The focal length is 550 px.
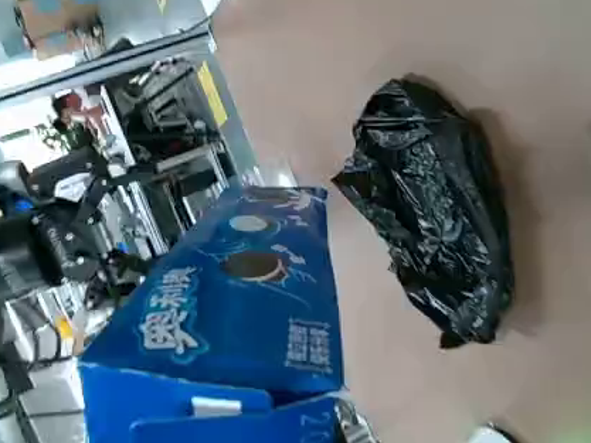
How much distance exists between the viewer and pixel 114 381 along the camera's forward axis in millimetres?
100

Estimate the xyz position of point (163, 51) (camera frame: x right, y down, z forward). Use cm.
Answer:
(-33.7, -43.4, 138.1)

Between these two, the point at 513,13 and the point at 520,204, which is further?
the point at 520,204

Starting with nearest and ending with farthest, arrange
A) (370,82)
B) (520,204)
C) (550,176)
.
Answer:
(550,176), (520,204), (370,82)

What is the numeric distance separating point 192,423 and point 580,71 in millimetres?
557

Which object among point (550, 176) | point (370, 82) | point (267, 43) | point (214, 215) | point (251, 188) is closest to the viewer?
point (214, 215)

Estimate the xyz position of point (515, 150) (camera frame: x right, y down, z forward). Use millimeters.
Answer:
(253, -82, 647)

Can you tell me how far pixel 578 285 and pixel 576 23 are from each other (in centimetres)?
29.2

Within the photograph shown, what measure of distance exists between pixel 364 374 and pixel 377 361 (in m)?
0.117

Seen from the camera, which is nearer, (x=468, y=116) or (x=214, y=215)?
(x=214, y=215)

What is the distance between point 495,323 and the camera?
2.445 feet

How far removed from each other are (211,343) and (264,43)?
109.9 centimetres

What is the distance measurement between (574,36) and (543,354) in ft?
1.373

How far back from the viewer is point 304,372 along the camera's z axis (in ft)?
0.345

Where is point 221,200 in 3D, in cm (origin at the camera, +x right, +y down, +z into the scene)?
(-3.2, -0.9, 23.7)

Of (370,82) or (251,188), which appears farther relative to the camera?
(370,82)

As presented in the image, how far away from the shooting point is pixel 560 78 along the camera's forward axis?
0.558m

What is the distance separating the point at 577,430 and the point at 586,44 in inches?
19.86

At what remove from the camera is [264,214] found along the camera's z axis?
0.710 feet

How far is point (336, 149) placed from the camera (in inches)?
40.71

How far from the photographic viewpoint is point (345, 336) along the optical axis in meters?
1.361

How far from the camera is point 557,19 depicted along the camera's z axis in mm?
535

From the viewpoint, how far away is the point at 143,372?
0.326ft
